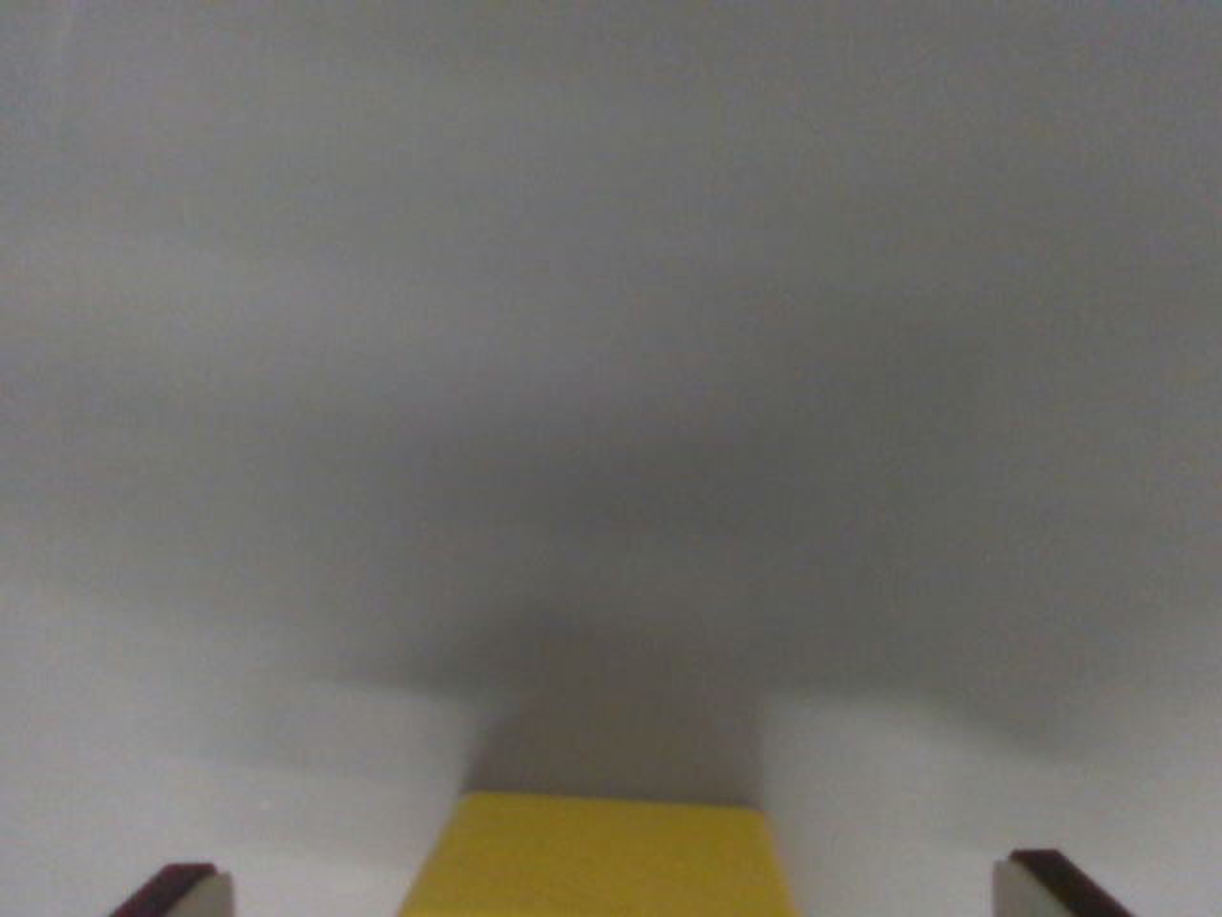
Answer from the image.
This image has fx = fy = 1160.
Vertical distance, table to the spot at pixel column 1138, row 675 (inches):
0.0
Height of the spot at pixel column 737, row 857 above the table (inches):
0.7
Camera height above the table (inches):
6.4
